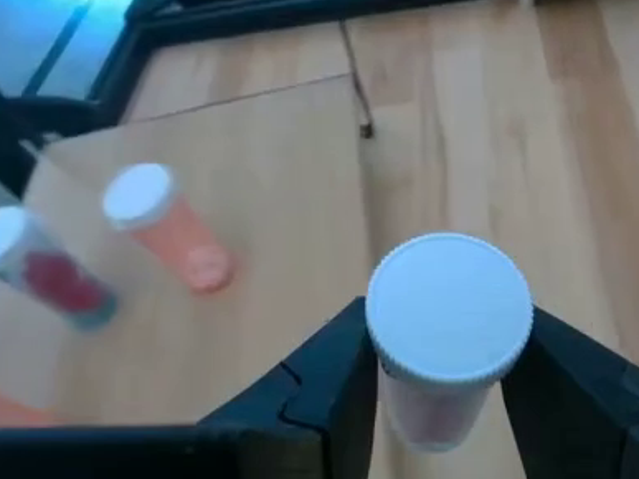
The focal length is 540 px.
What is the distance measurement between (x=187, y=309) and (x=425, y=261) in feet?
0.588

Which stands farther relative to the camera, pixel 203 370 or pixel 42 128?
pixel 42 128

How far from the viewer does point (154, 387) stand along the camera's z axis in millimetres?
230

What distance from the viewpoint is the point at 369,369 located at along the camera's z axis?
8.5cm

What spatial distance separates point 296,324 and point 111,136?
188 mm

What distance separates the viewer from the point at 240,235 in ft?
0.866

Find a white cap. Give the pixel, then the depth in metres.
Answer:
(448, 319), 0.082 metres

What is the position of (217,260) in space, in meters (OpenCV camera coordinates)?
(-0.044, 0.009, 0.245)

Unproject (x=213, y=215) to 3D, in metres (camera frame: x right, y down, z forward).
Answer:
(-0.052, -0.012, 0.276)

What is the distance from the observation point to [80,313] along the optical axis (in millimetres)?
251

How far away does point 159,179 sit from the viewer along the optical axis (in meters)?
0.208

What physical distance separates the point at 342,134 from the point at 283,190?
0.147ft

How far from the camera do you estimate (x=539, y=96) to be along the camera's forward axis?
318 millimetres

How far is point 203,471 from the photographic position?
37mm

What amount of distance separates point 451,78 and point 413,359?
12.13 inches

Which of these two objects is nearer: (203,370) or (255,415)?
(255,415)

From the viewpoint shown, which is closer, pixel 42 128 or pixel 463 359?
pixel 463 359

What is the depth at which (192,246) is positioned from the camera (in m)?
0.229
